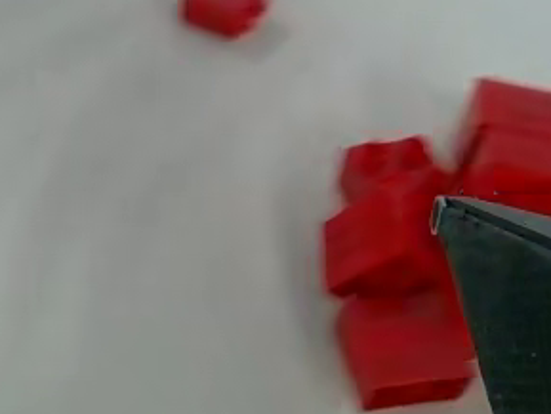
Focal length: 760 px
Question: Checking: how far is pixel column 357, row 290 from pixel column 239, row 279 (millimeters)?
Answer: Roughly 35 millimeters

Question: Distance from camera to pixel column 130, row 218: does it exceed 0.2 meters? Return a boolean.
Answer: True

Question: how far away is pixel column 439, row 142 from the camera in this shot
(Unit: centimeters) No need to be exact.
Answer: Roughly 29 centimeters

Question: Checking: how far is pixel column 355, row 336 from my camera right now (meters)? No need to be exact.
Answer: Roughly 0.22 meters

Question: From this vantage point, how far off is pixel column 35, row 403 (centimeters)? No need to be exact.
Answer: Roughly 20 centimeters

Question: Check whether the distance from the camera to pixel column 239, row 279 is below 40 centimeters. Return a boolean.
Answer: True

